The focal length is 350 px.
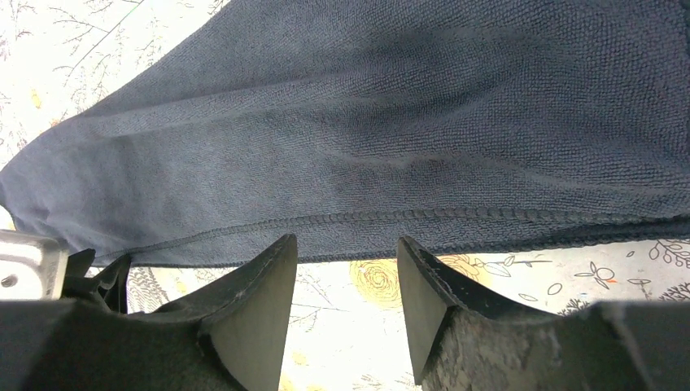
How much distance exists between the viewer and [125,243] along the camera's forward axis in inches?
13.56

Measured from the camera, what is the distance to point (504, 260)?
0.159m

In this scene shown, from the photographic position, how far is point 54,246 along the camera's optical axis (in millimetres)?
203

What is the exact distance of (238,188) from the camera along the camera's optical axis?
231 millimetres

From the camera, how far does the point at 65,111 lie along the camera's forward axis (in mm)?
312

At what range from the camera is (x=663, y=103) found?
11.1 centimetres

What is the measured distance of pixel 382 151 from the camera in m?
0.160

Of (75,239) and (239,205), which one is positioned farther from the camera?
(75,239)

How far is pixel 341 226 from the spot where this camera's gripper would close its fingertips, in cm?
4.9

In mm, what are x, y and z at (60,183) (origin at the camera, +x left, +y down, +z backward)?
(298, -17, -362)

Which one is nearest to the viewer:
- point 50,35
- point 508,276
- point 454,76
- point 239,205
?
point 454,76

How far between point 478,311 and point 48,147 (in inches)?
16.75

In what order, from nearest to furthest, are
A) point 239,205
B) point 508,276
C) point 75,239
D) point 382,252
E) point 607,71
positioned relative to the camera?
point 607,71
point 508,276
point 382,252
point 239,205
point 75,239

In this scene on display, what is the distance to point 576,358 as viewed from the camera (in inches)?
1.46

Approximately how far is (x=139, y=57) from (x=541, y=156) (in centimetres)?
24.8

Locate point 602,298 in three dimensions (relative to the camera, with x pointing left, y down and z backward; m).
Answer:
(-0.105, 0.041, -0.144)

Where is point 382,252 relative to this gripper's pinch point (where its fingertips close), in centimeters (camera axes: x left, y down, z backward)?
(-1.9, 1.1, -4.1)

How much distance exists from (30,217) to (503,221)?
0.560m

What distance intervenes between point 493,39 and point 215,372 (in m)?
0.135

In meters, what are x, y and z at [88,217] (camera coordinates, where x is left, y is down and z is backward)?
(0.267, 0.018, -0.359)

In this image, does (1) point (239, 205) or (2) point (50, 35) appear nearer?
(1) point (239, 205)

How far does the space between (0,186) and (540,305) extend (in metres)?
0.627

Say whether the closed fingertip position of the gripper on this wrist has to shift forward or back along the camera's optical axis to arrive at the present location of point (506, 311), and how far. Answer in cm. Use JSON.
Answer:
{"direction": "back", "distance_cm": 8.0}

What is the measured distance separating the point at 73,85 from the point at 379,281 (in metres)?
0.295

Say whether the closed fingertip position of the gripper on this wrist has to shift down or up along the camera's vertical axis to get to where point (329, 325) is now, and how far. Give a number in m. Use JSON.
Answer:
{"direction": "down", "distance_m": 0.068}

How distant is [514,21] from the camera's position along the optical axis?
4.83 inches

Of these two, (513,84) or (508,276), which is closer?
(513,84)
